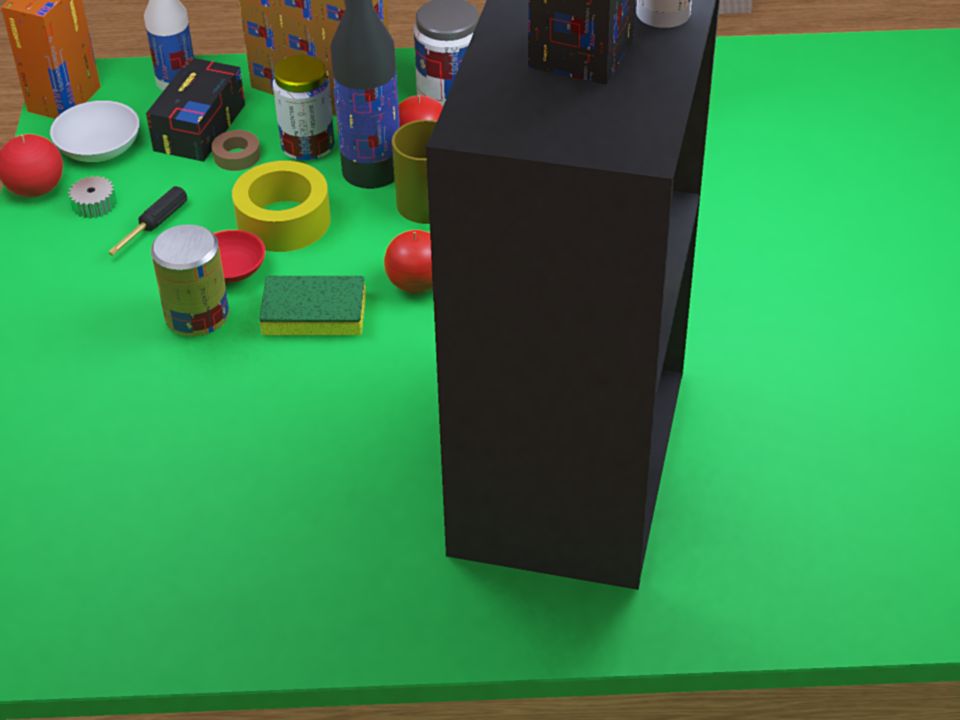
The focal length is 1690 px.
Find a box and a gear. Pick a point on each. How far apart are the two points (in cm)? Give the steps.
Box: at (51, 54), depth ≈ 212.6 cm
Gear: at (92, 197), depth ≈ 205.6 cm
Offset across the image ≈ 19.9 cm
Depth offset = 212.6 − 205.6 = 7.0 cm
Straight-line distance = √(offset across the image² + depth offset²) = √(19.9² + 7.0²) = 21.1 cm
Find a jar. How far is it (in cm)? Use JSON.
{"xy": [441, 44], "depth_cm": 211.6}
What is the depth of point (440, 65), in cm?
213.6
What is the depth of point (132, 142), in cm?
213.4
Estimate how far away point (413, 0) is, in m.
4.050
